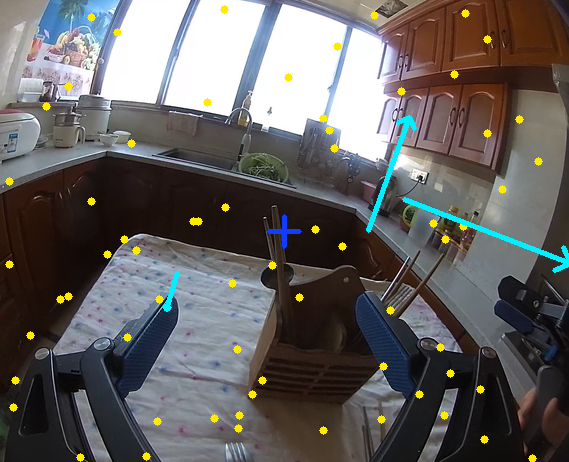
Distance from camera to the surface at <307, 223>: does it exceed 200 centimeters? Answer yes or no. no
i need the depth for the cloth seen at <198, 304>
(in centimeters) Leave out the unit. 38.3
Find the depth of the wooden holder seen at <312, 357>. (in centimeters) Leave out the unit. 22.4
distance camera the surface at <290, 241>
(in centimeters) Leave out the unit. 134.1
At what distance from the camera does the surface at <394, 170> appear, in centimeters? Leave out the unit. 186.3
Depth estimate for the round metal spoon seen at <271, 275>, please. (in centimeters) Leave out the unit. 23.8
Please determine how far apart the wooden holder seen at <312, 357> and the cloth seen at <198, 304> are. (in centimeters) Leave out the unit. 23.7
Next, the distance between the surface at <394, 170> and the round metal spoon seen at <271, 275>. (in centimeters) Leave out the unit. 196.2
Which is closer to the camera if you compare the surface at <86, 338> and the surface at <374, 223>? surface at <86, 338>
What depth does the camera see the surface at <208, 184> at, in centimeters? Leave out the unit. 115.2
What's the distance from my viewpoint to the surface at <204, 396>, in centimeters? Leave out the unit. 23.2
